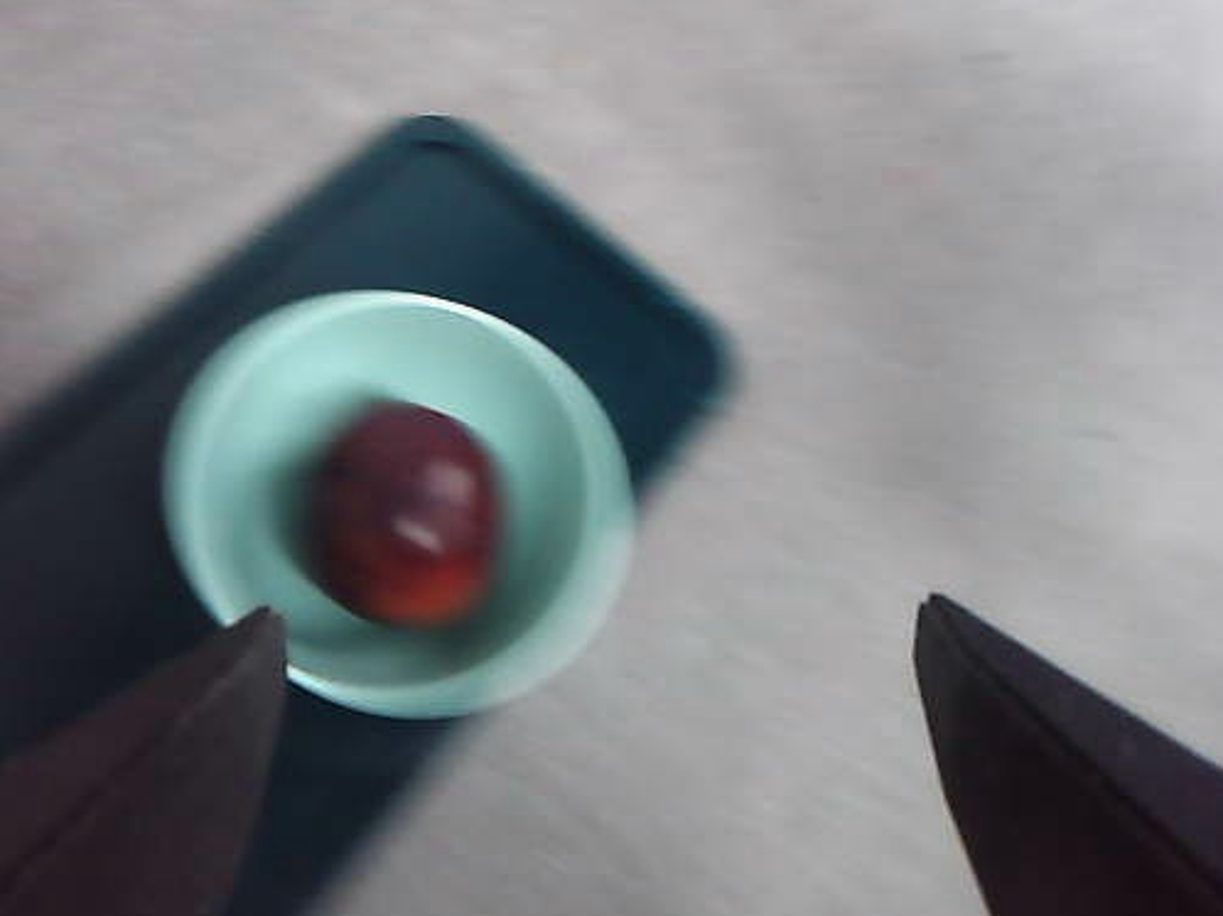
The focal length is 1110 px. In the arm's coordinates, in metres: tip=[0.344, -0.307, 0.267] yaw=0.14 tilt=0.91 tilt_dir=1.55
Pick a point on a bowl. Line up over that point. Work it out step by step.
Bowl: pixel (283, 386)
Going straight down, the gripper lands at: (452, 883)
Gap right in the image ≈ -0.063 m
Gap up in the image ≈ 0.130 m
Image right, in the arm's axes = (cos(yaw), sin(yaw)) = (cos(0.14), sin(0.14)) = (0.990, 0.140)
Image up, in the arm's axes = (-sin(yaw), cos(yaw)) = (-0.140, 0.990)
Move = gap right * image right + gap up * image up = -0.063 * (0.990, 0.140) + 0.130 * (-0.140, 0.990) = (-0.081, 0.120) m
Target = tip + move = (0.344, -0.307) + (-0.081, 0.120) = (0.263, -0.187) m
Distance to move = sqrt((-0.081)^2 + 0.120^2) = 0.145 m
Lined up already (within 0.02 m)? 0.145 >= 0.02, so no
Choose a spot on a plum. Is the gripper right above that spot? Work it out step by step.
Plum: pixel (403, 492)
Going straight down, the gripper lands at: (452, 883)
Gap right in the image ≈ -0.025 m
Gap up in the image ≈ 0.090 m
Image right, in the arm's axes = (cos(yaw), sin(yaw)) = (cos(0.14), sin(0.14)) = (0.990, 0.140)
Image up, in the arm's axes = (-sin(yaw), cos(yaw)) = (-0.140, 0.990)
Move = gap right * image right + gap up * image up = -0.025 * (0.990, 0.140) + 0.090 * (-0.140, 0.990) = (-0.037, 0.086) m
Target = tip + move = (0.344, -0.307) + (-0.037, 0.086) = (0.307, -0.221) m
Distance to move = sqrt((-0.037)^2 + 0.086^2) = 0.094 m
Lined up (within 0.02 m)? 0.094 >= 0.02, so no
